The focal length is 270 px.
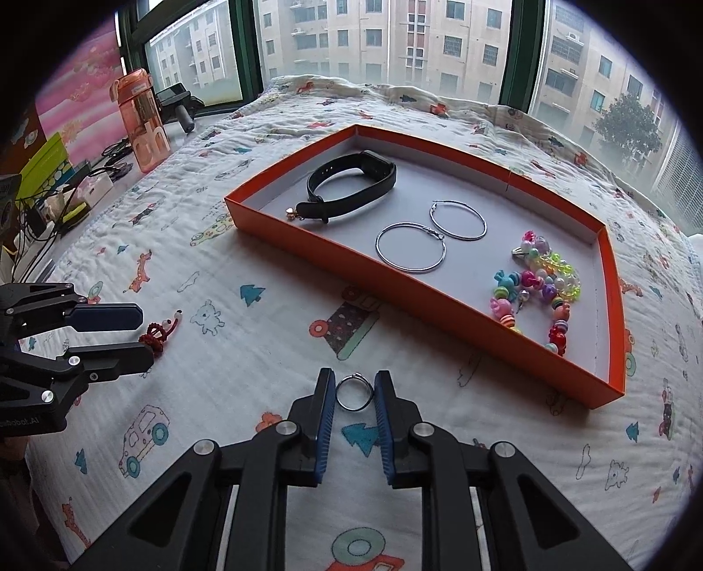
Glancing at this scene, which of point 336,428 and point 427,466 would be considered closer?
point 427,466

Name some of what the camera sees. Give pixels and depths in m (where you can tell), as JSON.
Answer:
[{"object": "black wristband", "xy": [351, 184], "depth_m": 0.235}, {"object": "small silver ring", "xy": [353, 391]}, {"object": "orange tray", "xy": [438, 310], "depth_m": 0.134}, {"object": "red knotted cord charm", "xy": [157, 331]}, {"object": "quilt", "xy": [246, 385], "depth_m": 0.130}]

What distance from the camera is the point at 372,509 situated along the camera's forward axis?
0.094 meters

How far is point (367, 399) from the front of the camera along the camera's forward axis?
0.126 m

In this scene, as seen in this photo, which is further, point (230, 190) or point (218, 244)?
point (230, 190)

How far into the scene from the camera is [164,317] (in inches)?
6.09

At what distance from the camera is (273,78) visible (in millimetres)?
451

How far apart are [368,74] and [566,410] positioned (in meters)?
0.619

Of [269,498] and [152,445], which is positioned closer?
[269,498]

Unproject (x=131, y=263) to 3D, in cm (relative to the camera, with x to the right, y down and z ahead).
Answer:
(-20.9, -3.8, 18.9)

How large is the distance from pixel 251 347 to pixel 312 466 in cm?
9.0

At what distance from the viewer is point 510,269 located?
173 mm

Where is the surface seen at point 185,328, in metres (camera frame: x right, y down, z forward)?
(-0.108, 0.016, 0.150)

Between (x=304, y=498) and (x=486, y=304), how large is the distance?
0.149 metres

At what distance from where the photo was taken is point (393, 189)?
22.9 centimetres

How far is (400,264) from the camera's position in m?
0.175

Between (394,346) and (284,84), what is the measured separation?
1.991 ft

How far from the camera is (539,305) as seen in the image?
0.154 m
